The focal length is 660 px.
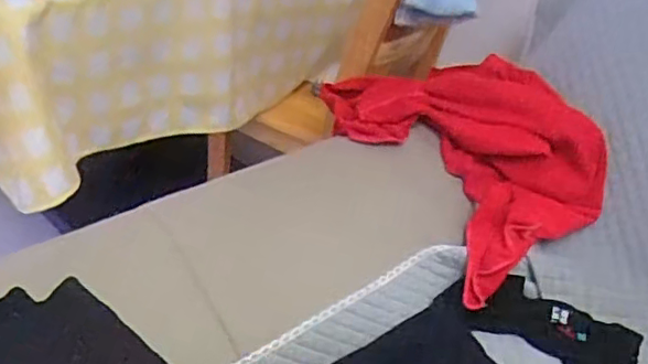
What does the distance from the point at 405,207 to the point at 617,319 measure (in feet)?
1.320

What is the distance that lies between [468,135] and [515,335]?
39.6 centimetres

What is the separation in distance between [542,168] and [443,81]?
0.879ft

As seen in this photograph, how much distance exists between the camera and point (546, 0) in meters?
1.496

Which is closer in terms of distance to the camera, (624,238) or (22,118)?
(22,118)

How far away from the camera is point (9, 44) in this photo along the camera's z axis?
0.980m

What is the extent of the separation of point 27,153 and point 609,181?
3.247 feet

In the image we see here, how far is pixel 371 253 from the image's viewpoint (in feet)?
4.177

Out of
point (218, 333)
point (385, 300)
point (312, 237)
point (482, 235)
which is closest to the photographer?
point (218, 333)

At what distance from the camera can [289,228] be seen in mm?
1220

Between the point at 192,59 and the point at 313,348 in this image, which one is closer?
the point at 313,348

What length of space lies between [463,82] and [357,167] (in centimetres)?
30.0

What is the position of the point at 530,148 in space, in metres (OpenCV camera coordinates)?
(0.371, -0.060, 1.186)

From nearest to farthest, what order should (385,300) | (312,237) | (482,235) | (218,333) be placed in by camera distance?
(218,333) < (385,300) < (482,235) < (312,237)

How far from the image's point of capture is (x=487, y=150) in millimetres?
1212

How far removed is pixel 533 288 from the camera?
107.1 centimetres

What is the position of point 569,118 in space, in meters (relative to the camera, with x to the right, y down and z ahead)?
(0.445, -0.115, 1.200)

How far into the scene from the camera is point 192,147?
1.454 m

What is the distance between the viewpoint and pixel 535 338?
1007 mm

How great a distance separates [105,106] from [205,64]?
21.6cm

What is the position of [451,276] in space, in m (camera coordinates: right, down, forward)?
(0.209, 0.155, 1.083)

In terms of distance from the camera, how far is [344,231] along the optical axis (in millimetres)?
1245

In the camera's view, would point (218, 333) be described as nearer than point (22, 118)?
Yes
